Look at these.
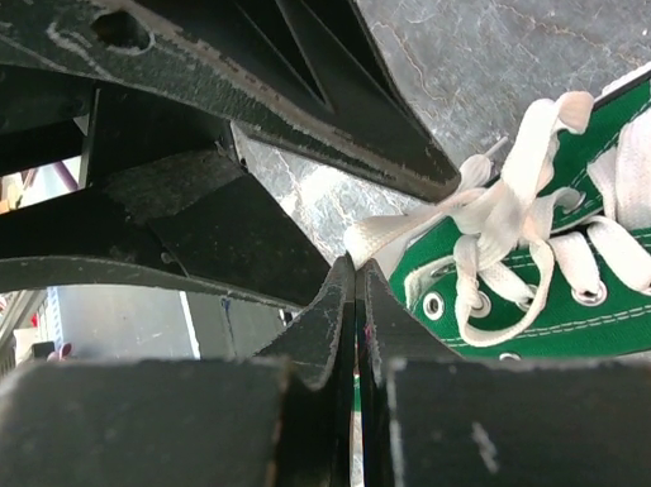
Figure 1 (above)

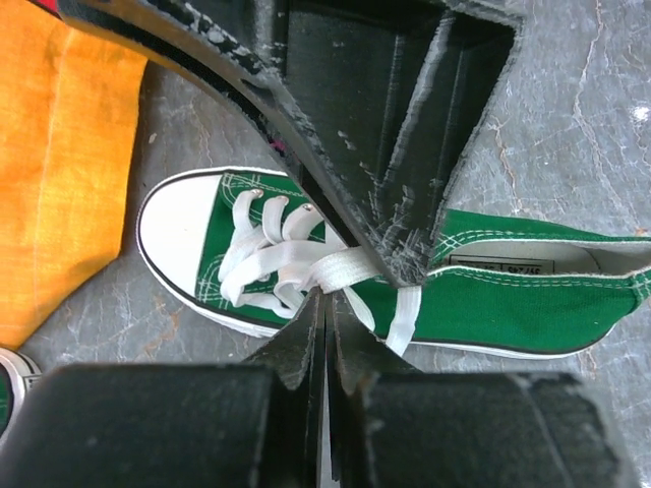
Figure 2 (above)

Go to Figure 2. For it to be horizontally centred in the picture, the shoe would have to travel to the right.
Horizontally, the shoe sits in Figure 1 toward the right.
